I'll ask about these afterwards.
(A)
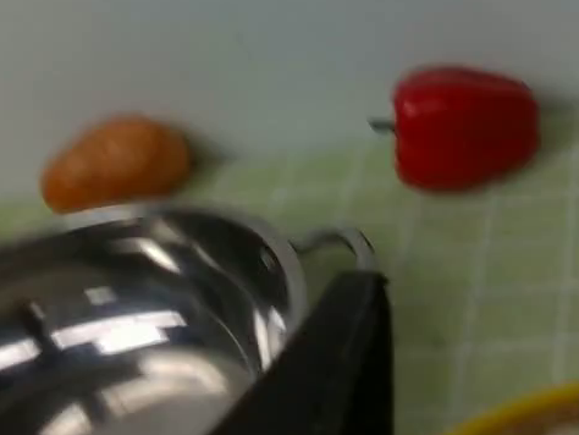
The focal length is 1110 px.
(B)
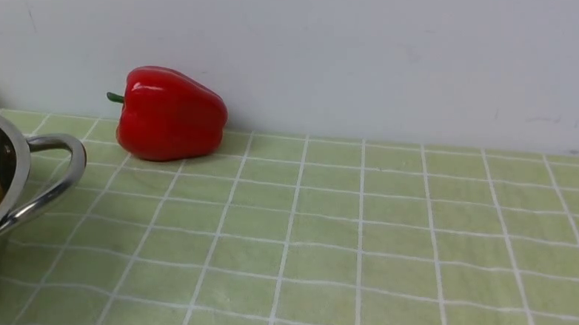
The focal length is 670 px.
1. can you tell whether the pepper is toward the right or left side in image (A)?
right
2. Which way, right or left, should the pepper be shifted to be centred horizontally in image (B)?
right
